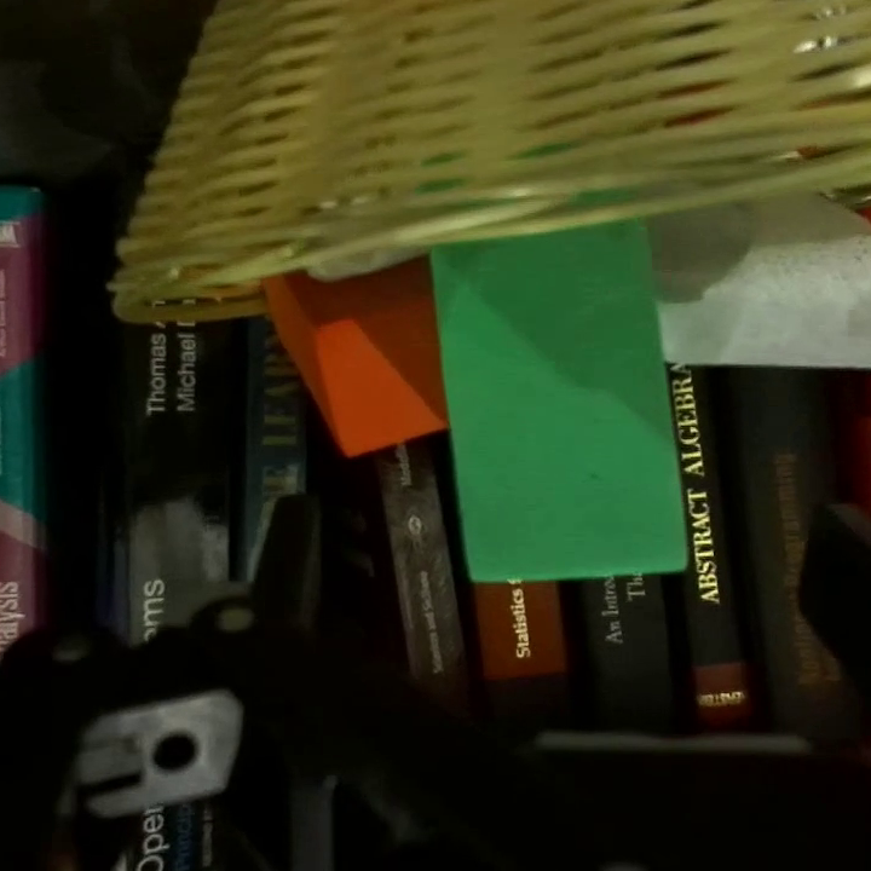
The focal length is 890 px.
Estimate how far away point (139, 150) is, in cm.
28.6
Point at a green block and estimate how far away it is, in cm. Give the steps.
Location: (548, 316)
Edges: (450, 420), (667, 394)
Size in pixels = sqrt((667 - 450)^2 + (420 - 394)^2) = 219 px
True size ≈ 3.7 cm
Distance = focal length * true size / size in pixels = 890 * 3.7 / 219 = 15.0 cm
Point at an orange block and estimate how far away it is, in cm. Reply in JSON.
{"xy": [355, 322], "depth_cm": 18.7}
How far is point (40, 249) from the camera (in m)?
0.306
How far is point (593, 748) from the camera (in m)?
0.096
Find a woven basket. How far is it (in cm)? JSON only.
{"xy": [392, 122], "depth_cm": 13.9}
